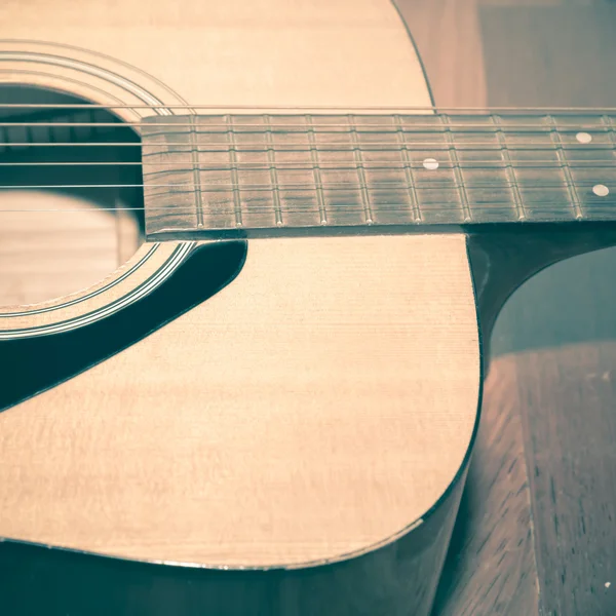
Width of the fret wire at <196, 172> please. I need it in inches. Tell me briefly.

Width-wise, the fret wire at <196, 172> comes in at 0.1 inches.

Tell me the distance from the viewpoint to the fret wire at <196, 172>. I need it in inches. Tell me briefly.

Relative to the camera, the fret wire at <196, 172> sits at a depth of 20.8 inches.

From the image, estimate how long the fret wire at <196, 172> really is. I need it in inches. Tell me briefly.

Along its longest axis, the fret wire at <196, 172> measures 2.1 inches.

